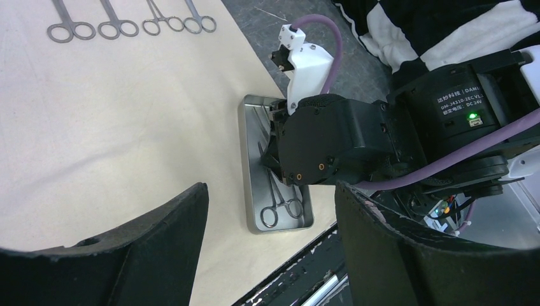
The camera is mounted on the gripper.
### Which one is closer to the lens, the surface at column 263, row 32 or the surface at column 97, row 53, in this image?
The surface at column 97, row 53.

### How much distance separates the camera from the surface at column 296, row 29 (inches)?
About 10.4 in.

### Distance of the surface at column 296, row 29 relative to the surface at column 18, row 146 (inches)?
About 12.6 in.

